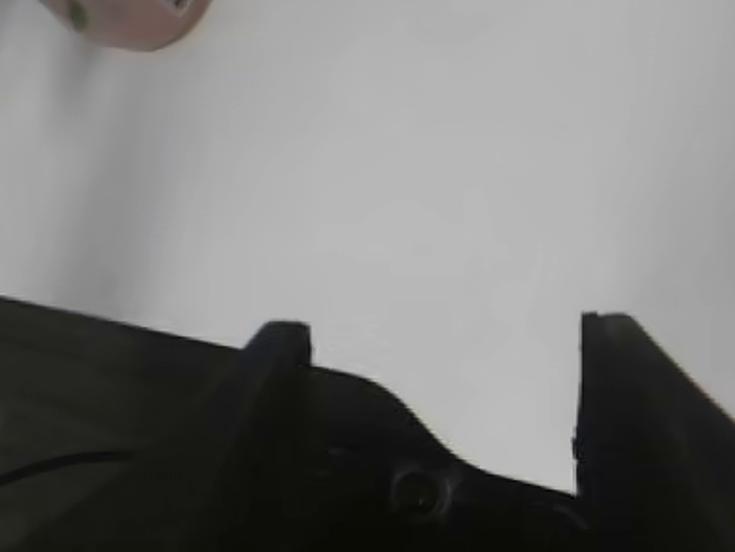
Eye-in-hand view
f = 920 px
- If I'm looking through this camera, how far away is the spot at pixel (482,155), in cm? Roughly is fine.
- I'd estimate 38 cm.
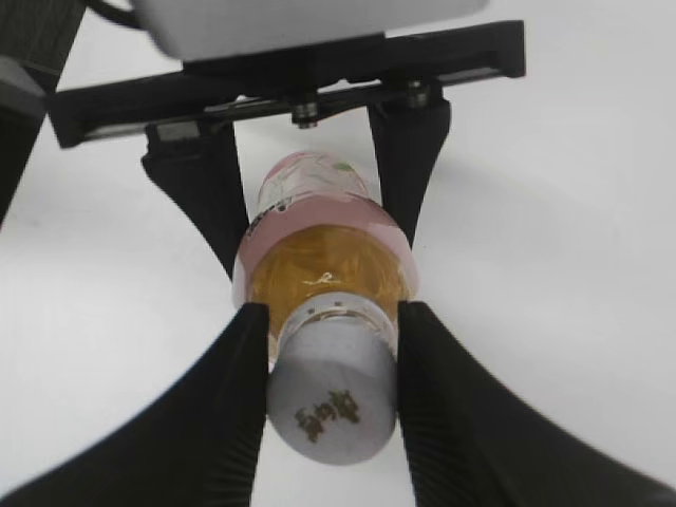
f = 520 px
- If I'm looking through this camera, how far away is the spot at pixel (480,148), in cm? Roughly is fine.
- I'd estimate 36 cm.
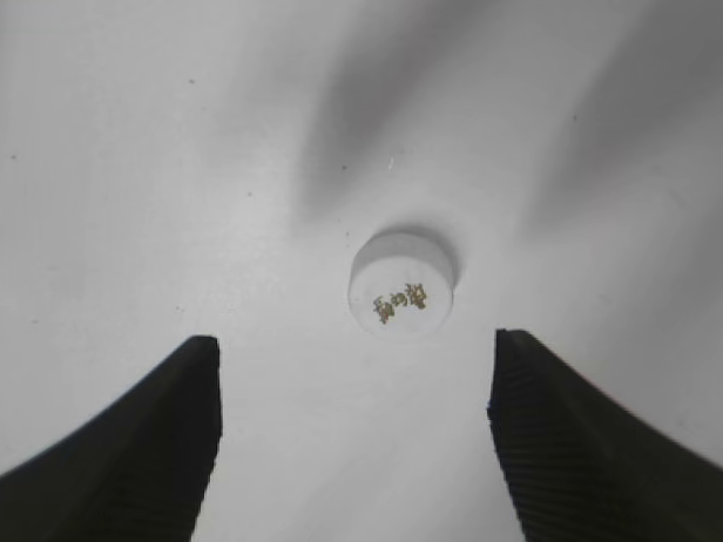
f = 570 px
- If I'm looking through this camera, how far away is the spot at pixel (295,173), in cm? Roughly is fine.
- I'd estimate 14 cm.
